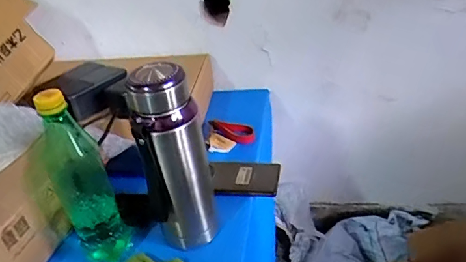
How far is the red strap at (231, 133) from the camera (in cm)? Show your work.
Opposite edges: (209, 124), (254, 131)
Actual span parallel to the image plane ≈ 8.3 cm
Apparent span = √((254 - 209)² + (131 - 124)²) = 46 px
Focal length ≈ 430 px
Distance from the camera = focal length · actual span / apparent span = 430 · 8.3 / 46 = 77.6 cm
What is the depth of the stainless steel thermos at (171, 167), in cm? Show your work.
Opposite edges: (149, 63), (195, 247)
Actual span parallel to the image plane ≈ 23.1 cm
Apparent span = √((195 - 149)² + (247 - 63)²) = 190 px
Distance from the camera = focal length · actual span / apparent span = 430 · 23.1 / 190 = 52.3 cm
